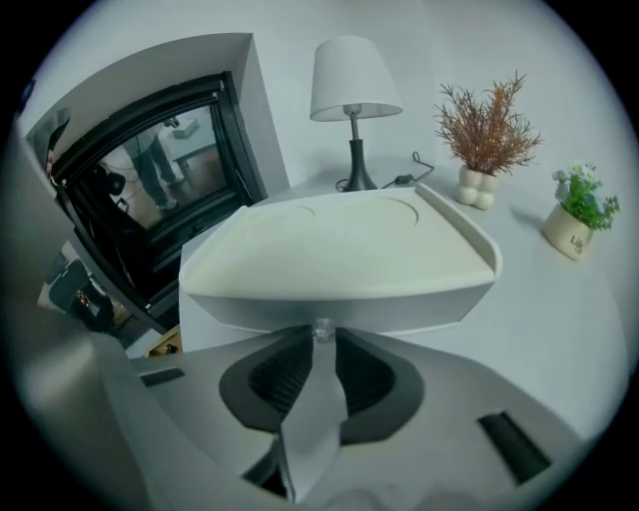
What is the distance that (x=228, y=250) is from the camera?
12.7 cm

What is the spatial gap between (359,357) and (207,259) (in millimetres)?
145

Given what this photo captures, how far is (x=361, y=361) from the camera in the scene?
71 millimetres

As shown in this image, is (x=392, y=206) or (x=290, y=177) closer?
(x=392, y=206)

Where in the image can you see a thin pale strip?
[312, 400]

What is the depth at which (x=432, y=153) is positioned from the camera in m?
0.543

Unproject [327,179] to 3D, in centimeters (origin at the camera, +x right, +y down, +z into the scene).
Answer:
(2.5, -27.3, 52.4)

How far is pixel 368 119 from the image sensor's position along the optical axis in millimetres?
633

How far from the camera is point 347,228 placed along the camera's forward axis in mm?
122

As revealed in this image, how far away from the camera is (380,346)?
0.230 feet

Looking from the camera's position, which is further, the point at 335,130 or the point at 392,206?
the point at 335,130

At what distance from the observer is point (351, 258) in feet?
0.311

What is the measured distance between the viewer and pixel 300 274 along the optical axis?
92mm

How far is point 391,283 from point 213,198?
1.383 meters

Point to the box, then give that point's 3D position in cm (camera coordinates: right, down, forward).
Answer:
[339, 251], at (1.3, -0.1, 10.2)

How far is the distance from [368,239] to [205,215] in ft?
4.386

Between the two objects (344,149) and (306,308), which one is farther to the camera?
(344,149)

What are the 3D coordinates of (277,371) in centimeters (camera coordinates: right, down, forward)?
(-2.3, 6.2, 6.4)

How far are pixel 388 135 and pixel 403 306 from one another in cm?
90.5
